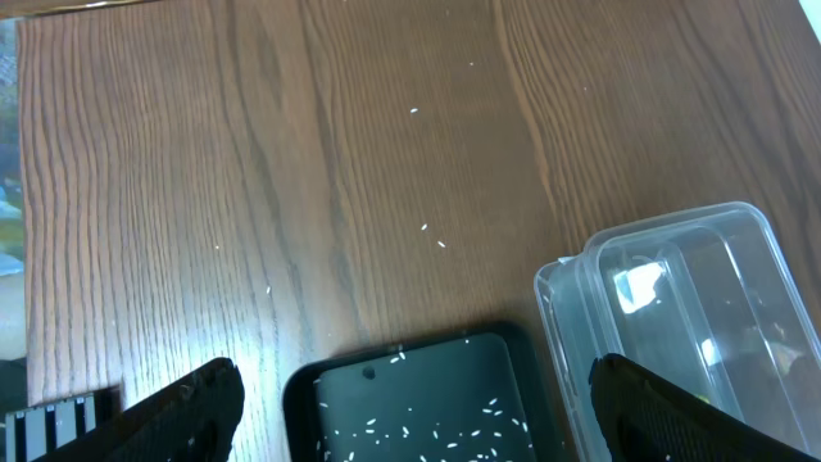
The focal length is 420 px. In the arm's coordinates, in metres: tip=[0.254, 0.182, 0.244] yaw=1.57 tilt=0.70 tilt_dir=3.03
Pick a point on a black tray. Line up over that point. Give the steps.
Black tray: pixel (382, 403)
Going straight down, the gripper lands at: (380, 346)
Offset right in the picture: about 0.003 m
Offset up in the picture: about -0.043 m
Picture right, in the arm's axes = (cos(yaw), sin(yaw)) = (cos(1.57), sin(1.57)) = (0.001, 1.000)
Picture up, in the arm's axes = (-sin(yaw), cos(yaw)) = (-1.000, 0.001)
Move = offset right * picture right + offset up * picture up = 0.003 * (0.001, 1.000) + (-0.043) * (-1.000, 0.001) = (0.043, 0.003) m
New position = tip + move = (0.254, 0.182) + (0.043, 0.003) = (0.297, 0.185) m
Length of the move = sqrt(0.043^2 + 0.003^2) = 0.043 m
Lined up to begin with (within 0.02 m)? 0.043 >= 0.02, so no
